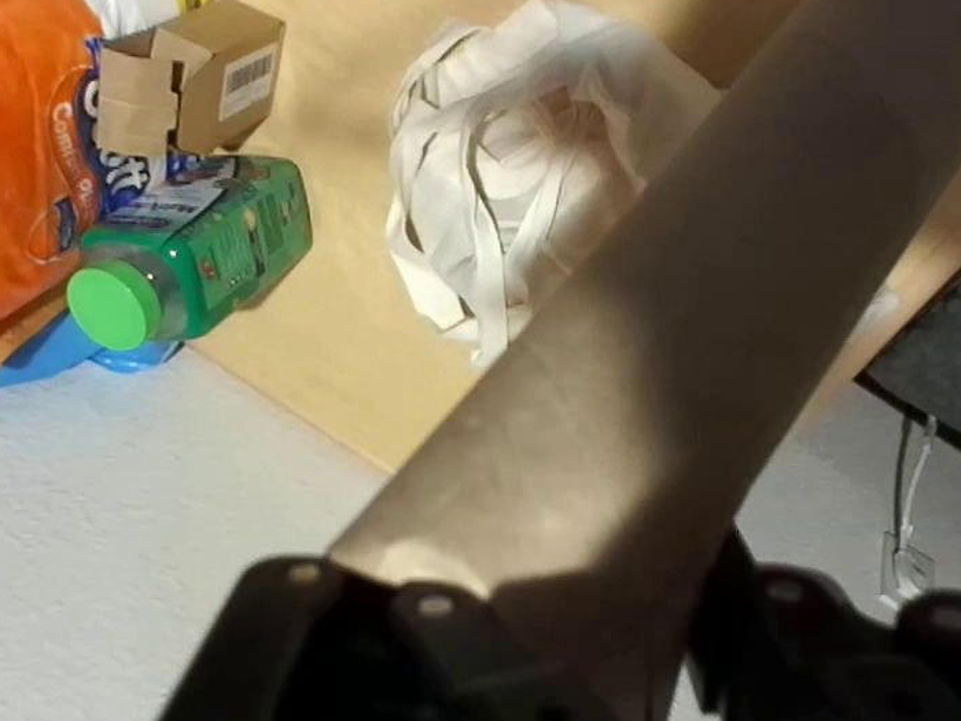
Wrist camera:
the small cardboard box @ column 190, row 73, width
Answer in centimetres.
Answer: 9.2 centimetres
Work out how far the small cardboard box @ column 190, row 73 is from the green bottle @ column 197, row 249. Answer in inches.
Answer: 4.4 inches
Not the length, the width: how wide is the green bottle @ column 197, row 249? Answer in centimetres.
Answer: 10.4 centimetres
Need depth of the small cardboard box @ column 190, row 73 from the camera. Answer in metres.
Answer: 0.644 metres
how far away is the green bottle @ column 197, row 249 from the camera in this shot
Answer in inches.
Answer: 25.8 inches
